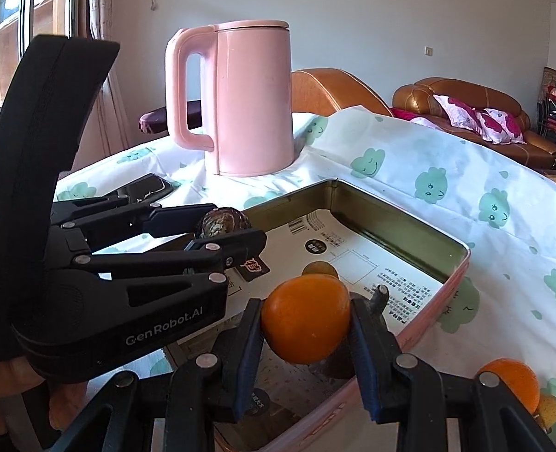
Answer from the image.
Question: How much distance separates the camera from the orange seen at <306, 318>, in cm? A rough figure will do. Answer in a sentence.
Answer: In camera coordinates, the orange seen at <306, 318> has a depth of 10 centimetres.

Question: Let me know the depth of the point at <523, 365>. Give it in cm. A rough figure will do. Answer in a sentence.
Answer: The point at <523, 365> is at a depth of 10 centimetres.

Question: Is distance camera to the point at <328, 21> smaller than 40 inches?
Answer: No

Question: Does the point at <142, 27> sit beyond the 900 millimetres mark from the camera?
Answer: Yes

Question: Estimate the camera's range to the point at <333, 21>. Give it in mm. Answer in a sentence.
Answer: The estimated depth of the point at <333, 21> from the camera is 1920 millimetres.

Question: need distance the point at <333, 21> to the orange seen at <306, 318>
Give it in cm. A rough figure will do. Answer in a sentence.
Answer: The estimated distance from the orange seen at <306, 318> to the point at <333, 21> is 258 centimetres.

